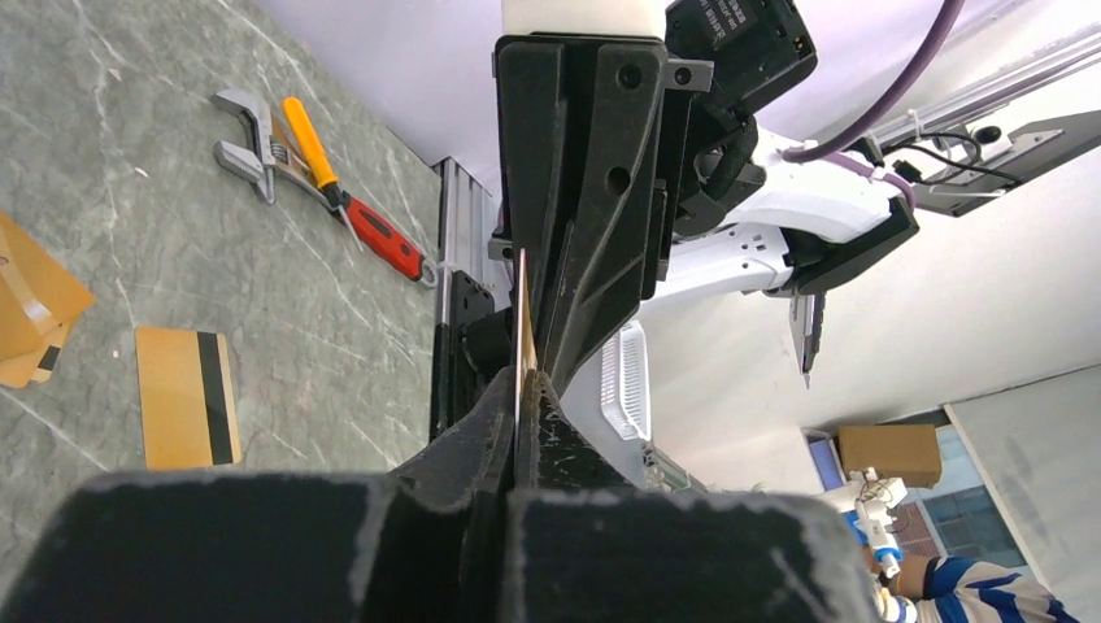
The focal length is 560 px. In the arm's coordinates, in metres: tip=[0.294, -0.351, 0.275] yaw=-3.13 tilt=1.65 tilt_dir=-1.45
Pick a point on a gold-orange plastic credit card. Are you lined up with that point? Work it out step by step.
Gold-orange plastic credit card: pixel (188, 414)
Where the gripper would land if lowered vertically: (71, 592)
Gap right in the image ~ 0.004 m
Gap up in the image ~ 0.101 m
Image right, in the arm's axes = (cos(yaw), sin(yaw)) = (cos(-3.13), sin(-3.13)) = (-1.000, -0.012)
Image up, in the arm's axes = (-sin(yaw), cos(yaw)) = (0.012, -1.000)
Move = gap right * image right + gap up * image up = 0.004 * (-1.000, -0.012) + 0.101 * (0.012, -1.000) = (-0.003, -0.101) m
Target = tip + move = (0.294, -0.351) + (-0.003, -0.101) = (0.291, -0.452) m
Distance to move = sqrt((-0.003)**2 + (-0.101)**2) = 0.101 m
Lined up (within 0.02 m)? 0.101 >= 0.02, so no
